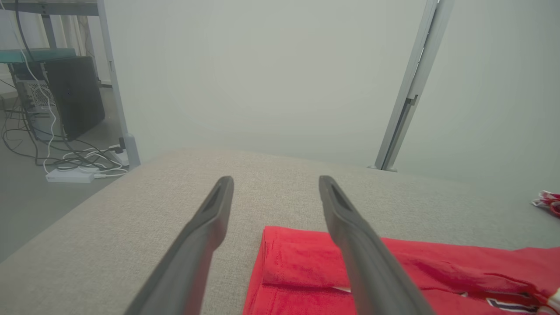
Question: So how far is the spot at pixel [336, 297] from the garment at [298, 267] in cm? A rough figure will do.
Answer: It comes to 4 centimeters.

Question: What's the camera's distance to the garment at [298, 267] in cm? A rough figure will do.
Answer: About 19 centimeters.

Question: Which lies at a shorter distance from the camera: the spot at pixel [97, 161] or the spot at pixel [264, 218]?
Answer: The spot at pixel [264, 218].

Question: For the log: distance between the spot at pixel [48, 239] and the spot at pixel [97, 161] in cm? A rough figure will do.
Answer: Around 114 centimeters, point to point.

